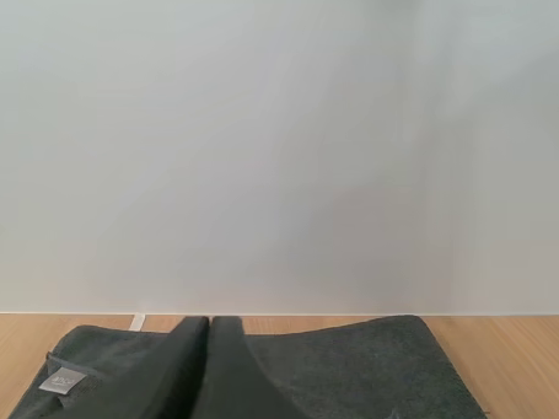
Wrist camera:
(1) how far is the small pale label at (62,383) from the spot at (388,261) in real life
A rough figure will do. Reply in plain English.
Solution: Roughly 33cm.
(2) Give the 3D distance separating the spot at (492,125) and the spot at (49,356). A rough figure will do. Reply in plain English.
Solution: About 47cm apart.
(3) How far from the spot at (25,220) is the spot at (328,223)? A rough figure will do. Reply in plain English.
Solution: 31cm
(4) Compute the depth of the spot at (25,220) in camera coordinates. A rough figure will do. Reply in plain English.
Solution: 48cm or so.
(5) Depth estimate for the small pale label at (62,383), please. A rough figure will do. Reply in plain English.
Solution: I'd say 40cm.
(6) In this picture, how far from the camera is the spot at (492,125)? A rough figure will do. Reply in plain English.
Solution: Its depth is about 45cm.
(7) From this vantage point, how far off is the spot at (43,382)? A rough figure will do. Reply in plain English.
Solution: Close to 40cm.
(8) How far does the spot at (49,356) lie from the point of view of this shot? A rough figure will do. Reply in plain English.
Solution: Depth: 43cm.
